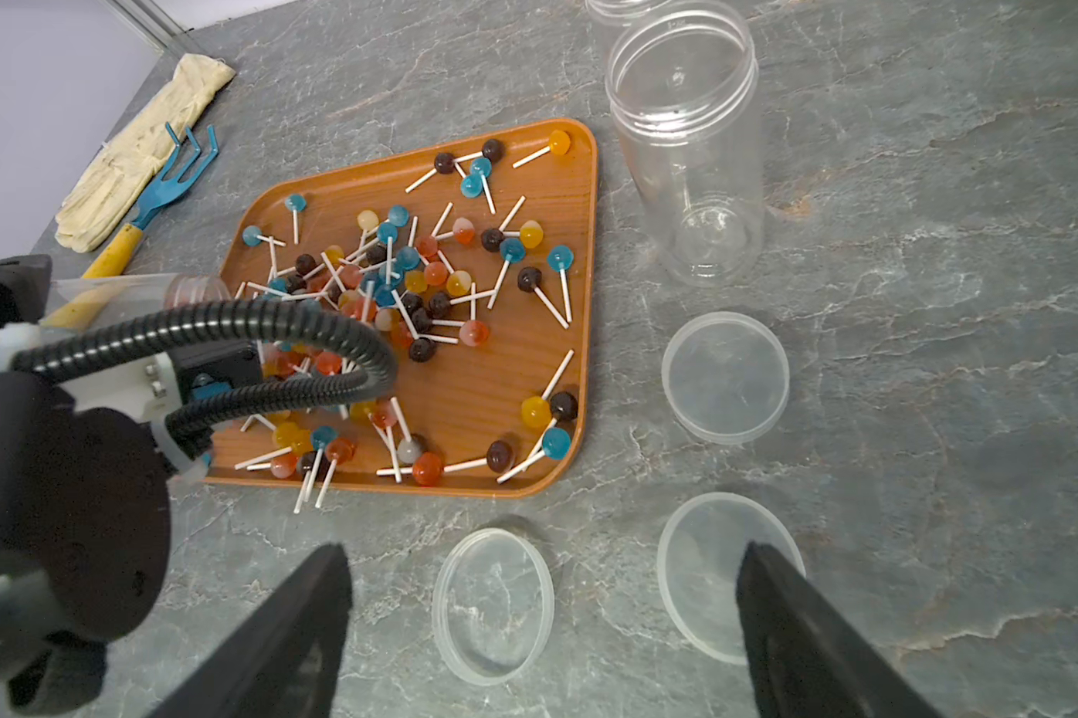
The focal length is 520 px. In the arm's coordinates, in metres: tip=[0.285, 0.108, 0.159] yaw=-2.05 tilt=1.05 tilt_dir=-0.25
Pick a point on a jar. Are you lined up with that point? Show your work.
Jar: pixel (682, 62)
Going straight down, the gripper lands at: (673, 605)
Gap right in the picture: about 0.041 m
Gap up in the picture: about 0.157 m
Picture right, in the arm's axes = (cos(yaw), sin(yaw)) = (cos(-2.05), sin(-2.05)) = (-0.461, -0.887)
Picture up, in the arm's axes = (-sin(yaw), cos(yaw)) = (0.887, -0.461)
Move = gap right * picture right + gap up * picture up = 0.041 * (-0.461, -0.887) + 0.157 * (0.887, -0.461) = (0.120, -0.109) m
New position = tip + move = (0.285, 0.108) + (0.120, -0.109) = (0.405, -0.001) m
Length of the move = sqrt(0.120^2 + (-0.109)^2) = 0.162 m
Lined up (within 0.02 m)? 0.162 >= 0.02, so no
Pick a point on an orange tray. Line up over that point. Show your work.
Orange tray: pixel (466, 391)
Going straight down, the gripper lands at: (673, 605)
Gap right in the picture: about -0.103 m
Gap up in the picture: about 0.098 m
Picture right, in the arm's axes = (cos(yaw), sin(yaw)) = (cos(-2.05), sin(-2.05)) = (-0.461, -0.887)
Picture up, in the arm's axes = (-sin(yaw), cos(yaw)) = (0.887, -0.461)
Move = gap right * picture right + gap up * picture up = -0.103 * (-0.461, -0.887) + 0.098 * (0.887, -0.461) = (0.134, 0.046) m
New position = tip + move = (0.285, 0.108) + (0.134, 0.046) = (0.419, 0.154) m
Length of the move = sqrt(0.134^2 + 0.046^2) = 0.142 m
Already lined up (within 0.02 m)? 0.142 >= 0.02, so no
